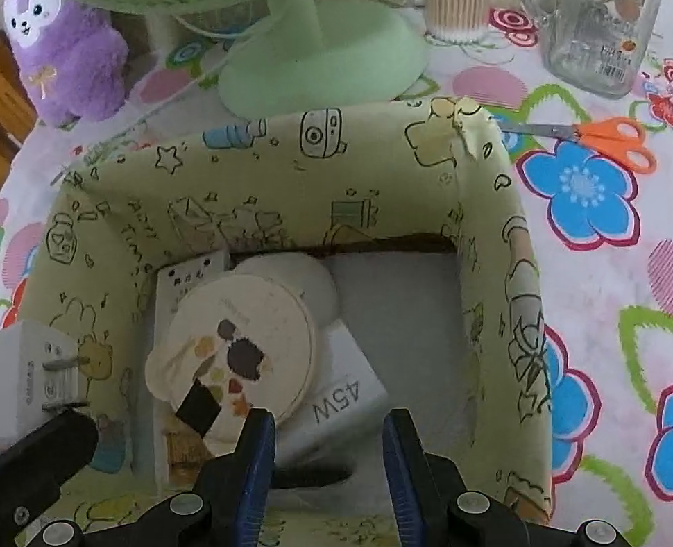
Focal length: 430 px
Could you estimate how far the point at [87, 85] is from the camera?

The depth is 32.4 centimetres.

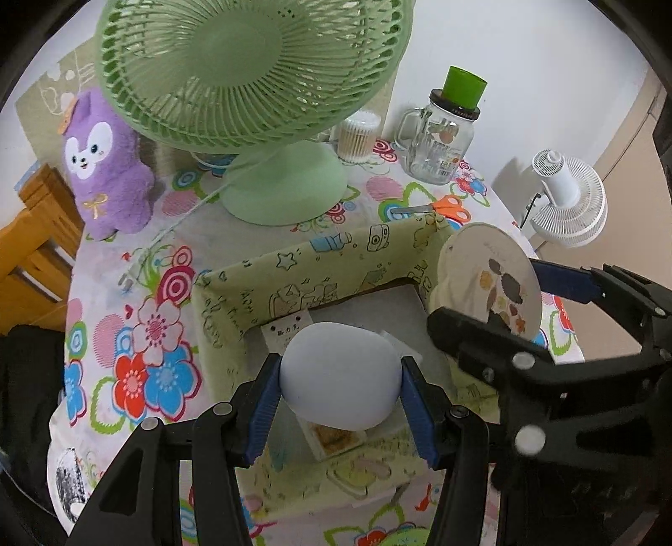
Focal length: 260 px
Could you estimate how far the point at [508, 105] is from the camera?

The depth is 37.4 centimetres.

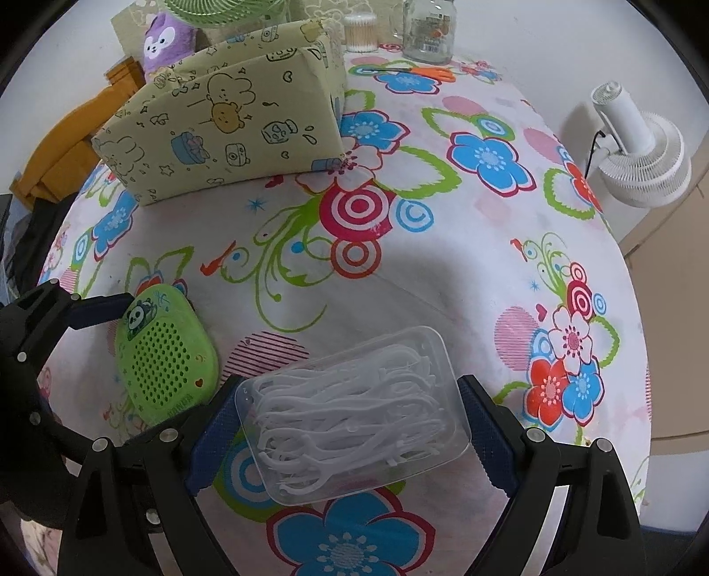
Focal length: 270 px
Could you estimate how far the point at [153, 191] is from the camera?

The depth is 18.0 centimetres.

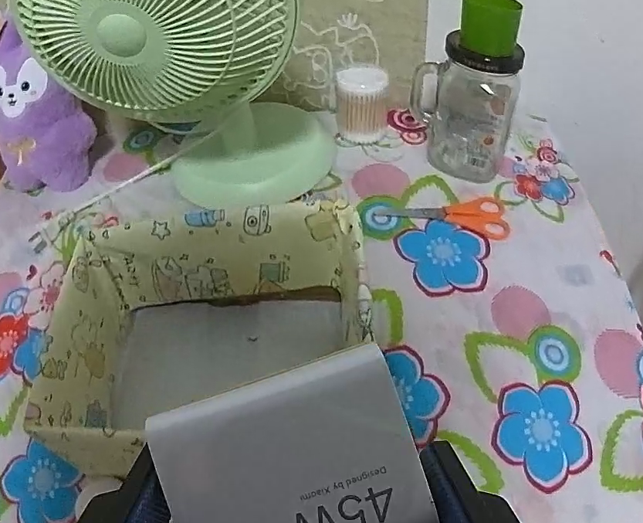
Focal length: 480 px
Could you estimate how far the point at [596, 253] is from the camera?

The depth is 40.3 centimetres.

